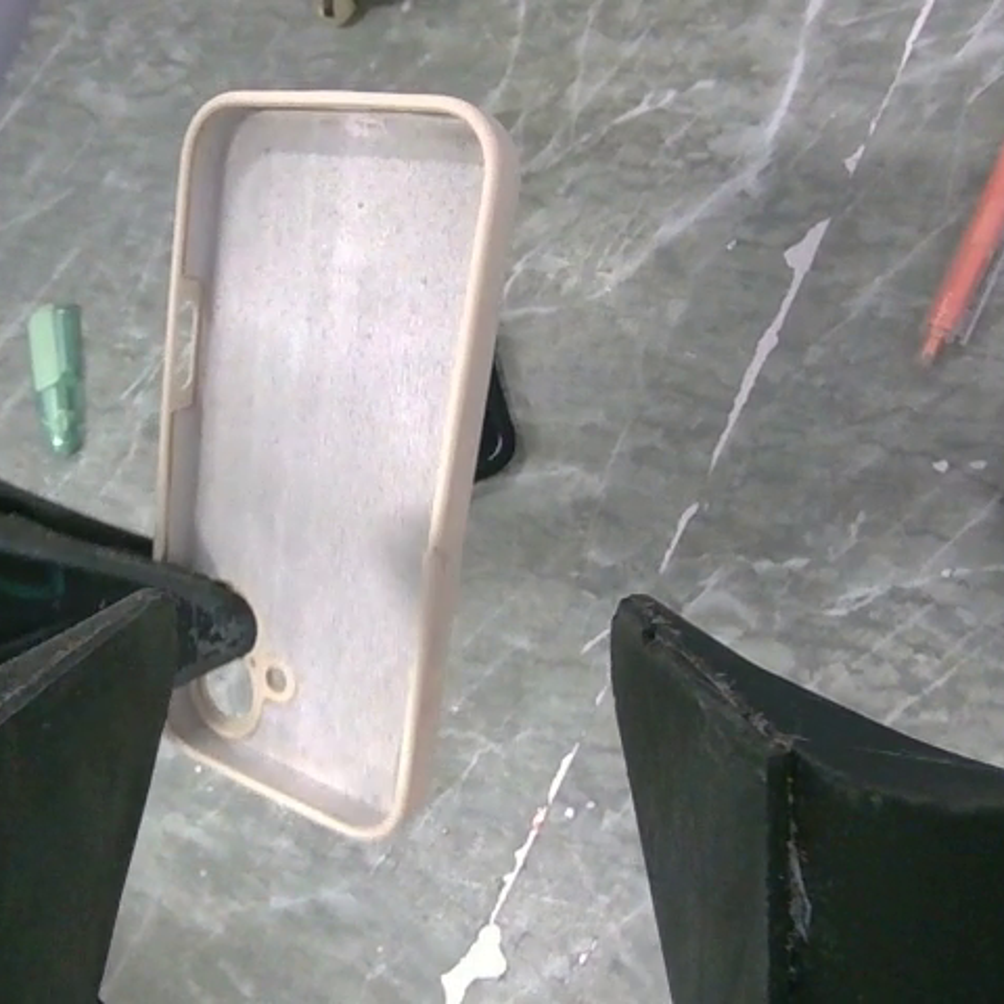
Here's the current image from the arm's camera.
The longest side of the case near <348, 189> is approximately 15.0 cm.
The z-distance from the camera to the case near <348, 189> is 18.2 cm.
